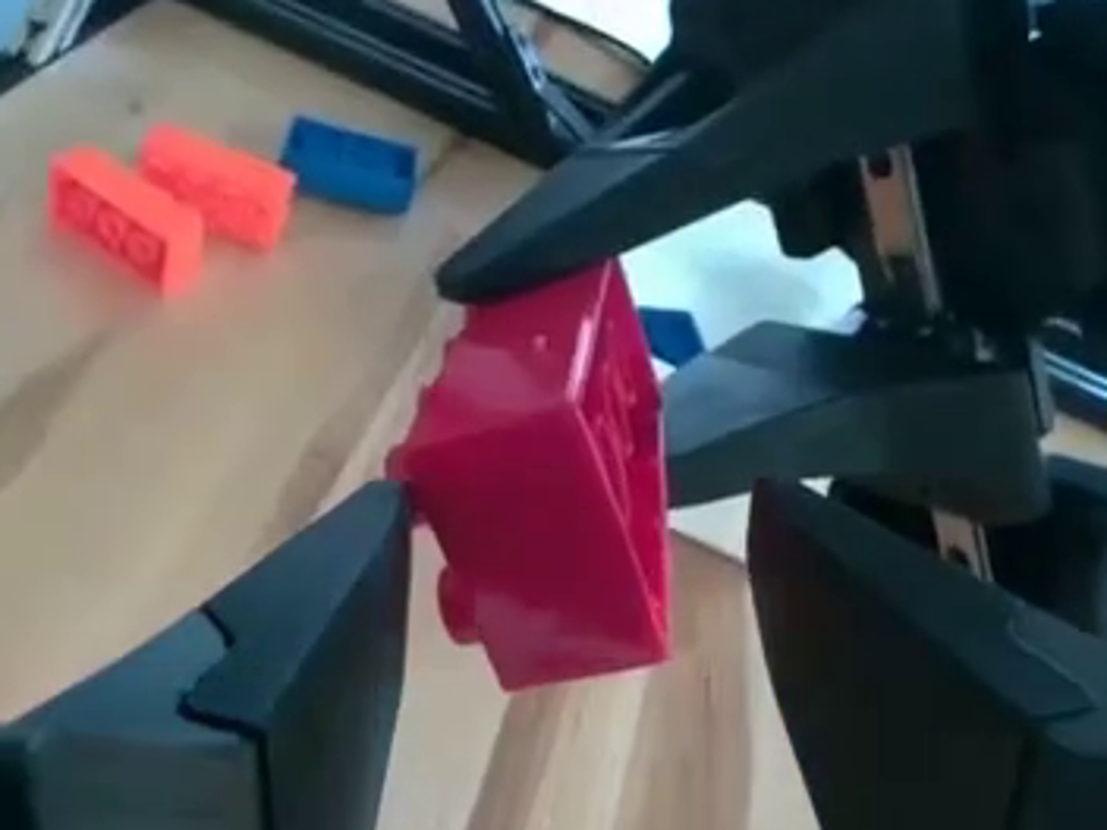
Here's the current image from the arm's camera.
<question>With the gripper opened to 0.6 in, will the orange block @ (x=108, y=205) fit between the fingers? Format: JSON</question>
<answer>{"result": false}</answer>
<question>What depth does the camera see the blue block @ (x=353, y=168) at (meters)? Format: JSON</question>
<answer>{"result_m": 0.487}</answer>
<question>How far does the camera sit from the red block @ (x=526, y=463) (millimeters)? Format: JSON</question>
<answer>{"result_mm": 107}</answer>
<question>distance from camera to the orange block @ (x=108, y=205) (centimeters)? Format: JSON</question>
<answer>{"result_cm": 40.9}</answer>
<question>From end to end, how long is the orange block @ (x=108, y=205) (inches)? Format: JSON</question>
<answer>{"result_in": 2.8}</answer>
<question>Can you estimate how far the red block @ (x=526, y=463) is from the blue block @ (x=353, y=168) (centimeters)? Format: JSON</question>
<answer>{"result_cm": 39.8}</answer>
